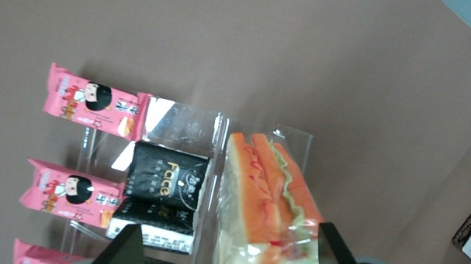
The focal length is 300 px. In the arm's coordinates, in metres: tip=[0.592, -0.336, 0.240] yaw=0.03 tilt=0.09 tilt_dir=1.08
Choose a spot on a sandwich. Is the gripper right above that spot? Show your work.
Sandwich: at (266, 262)
Where the gripper would land: (233, 217)
Error right in the picture ≈ 0.017 m
Error up in the picture ≈ -0.019 m
Picture right, in the arm's axes = (cos(yaw), sin(yaw)) = (cos(0.03), sin(0.03)) = (1.000, 0.030)
Picture up, in the arm's axes = (-sin(yaw), cos(yaw)) = (-0.030, 1.000)
Move = error right · picture right + error up · picture up = 0.017 · (1.000, 0.030) + (-0.019) · (-0.030, 1.000) = (0.018, -0.018) m
Goal = tip + move = (0.592, -0.336) + (0.018, -0.018) = (0.610, -0.354) m
Distance to move = √(0.018² + (-0.018)²) = 0.025 m
Lined up (within 0.02 m)? 0.025 ≥ 0.02, so no
